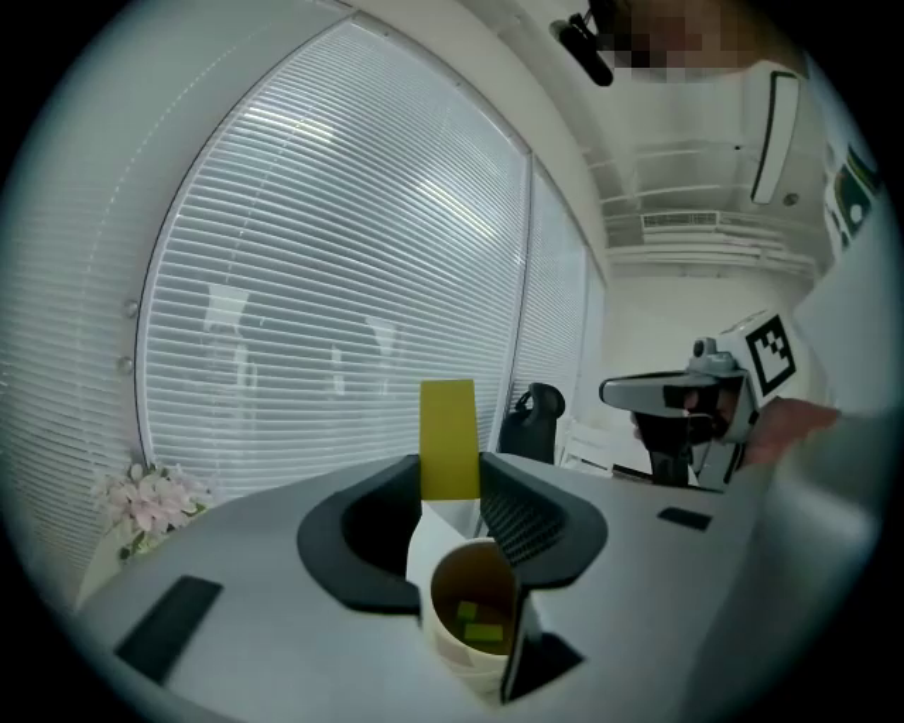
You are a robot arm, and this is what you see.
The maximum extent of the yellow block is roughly 0.064 m.
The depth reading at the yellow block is 0.108 m.
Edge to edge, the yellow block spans 0.031 m.
